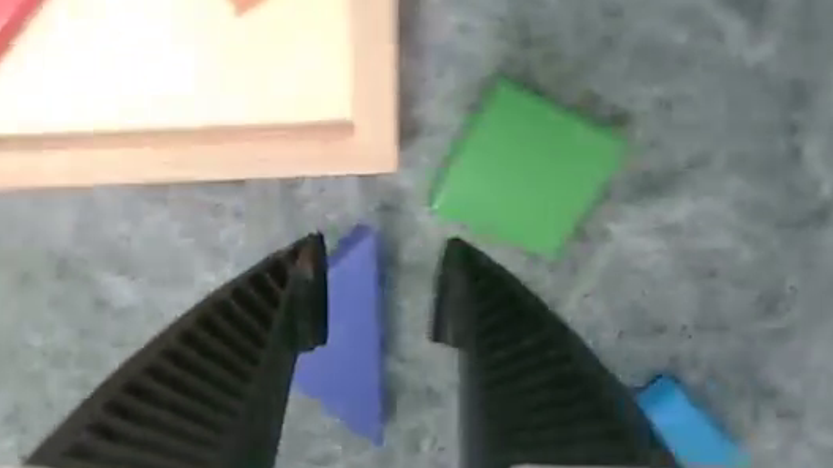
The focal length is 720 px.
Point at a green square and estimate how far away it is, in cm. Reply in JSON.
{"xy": [525, 163], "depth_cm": 16.5}
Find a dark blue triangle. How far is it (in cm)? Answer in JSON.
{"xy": [348, 318], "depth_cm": 18.1}
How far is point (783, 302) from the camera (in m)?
0.186
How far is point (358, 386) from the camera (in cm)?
18.8
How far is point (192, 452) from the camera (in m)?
0.079
